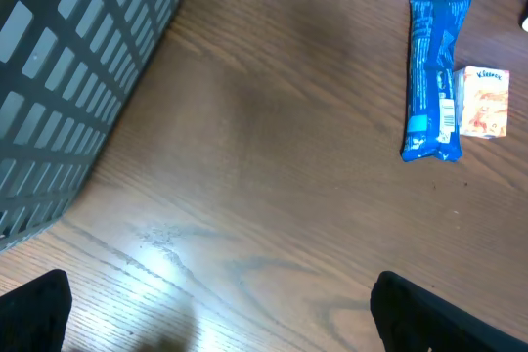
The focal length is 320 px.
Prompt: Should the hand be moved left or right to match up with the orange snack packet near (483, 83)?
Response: right

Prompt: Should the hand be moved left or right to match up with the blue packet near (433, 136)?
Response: right

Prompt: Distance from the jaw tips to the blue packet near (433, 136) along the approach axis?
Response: 10.1 in

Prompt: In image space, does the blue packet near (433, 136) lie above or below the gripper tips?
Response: above

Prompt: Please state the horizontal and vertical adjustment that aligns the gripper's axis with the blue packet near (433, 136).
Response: right 9.2 in, down 1.5 in

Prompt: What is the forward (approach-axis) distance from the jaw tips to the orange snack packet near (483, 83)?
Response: 11.4 in

